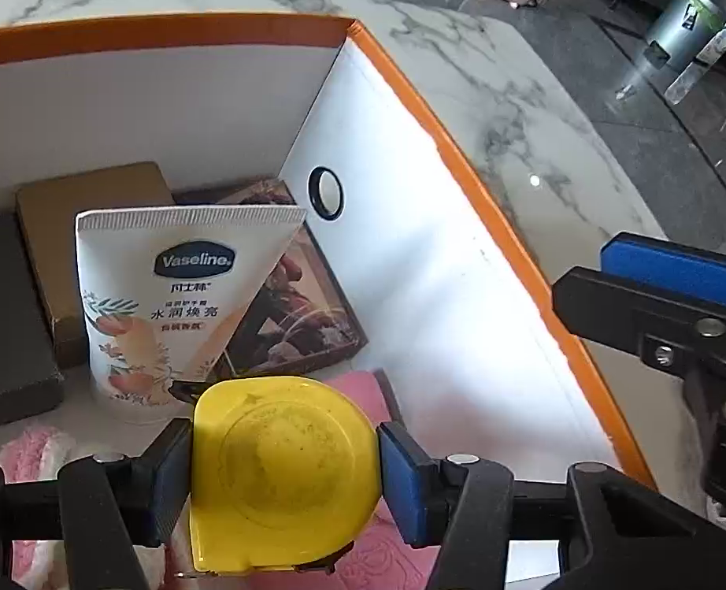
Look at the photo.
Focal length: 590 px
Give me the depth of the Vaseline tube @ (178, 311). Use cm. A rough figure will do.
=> 16cm.
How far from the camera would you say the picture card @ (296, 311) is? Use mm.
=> 240mm.
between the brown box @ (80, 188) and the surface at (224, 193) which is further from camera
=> The surface at (224, 193).
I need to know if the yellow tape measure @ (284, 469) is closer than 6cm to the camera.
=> Nope.
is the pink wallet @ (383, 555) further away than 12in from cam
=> Nope.
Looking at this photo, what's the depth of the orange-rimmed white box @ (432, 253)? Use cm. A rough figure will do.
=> 21cm.
